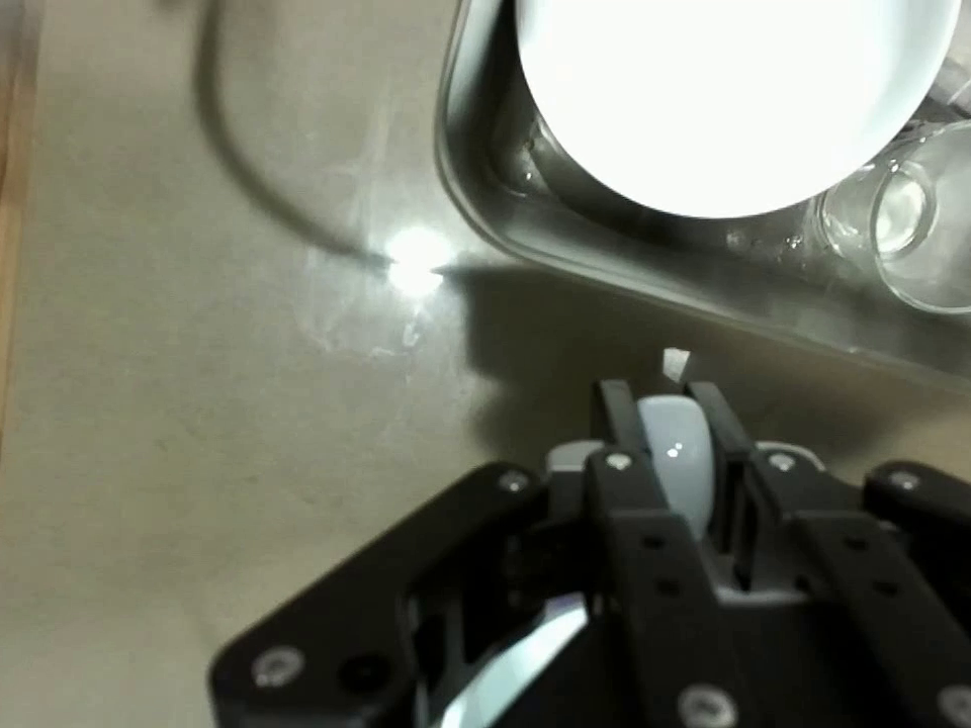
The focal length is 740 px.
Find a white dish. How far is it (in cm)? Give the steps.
Location: (719, 102)
Endpoints: (539, 109), (914, 109)
Apparent size = 914 - 539 = 375 px
Actual size: about 14.0 cm
Distance from the camera = focal length * actual size / apparent size = 740 * 14.0 / 375 = 27.6 cm
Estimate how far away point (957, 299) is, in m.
0.312
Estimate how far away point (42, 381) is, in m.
0.203
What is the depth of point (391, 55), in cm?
17.8
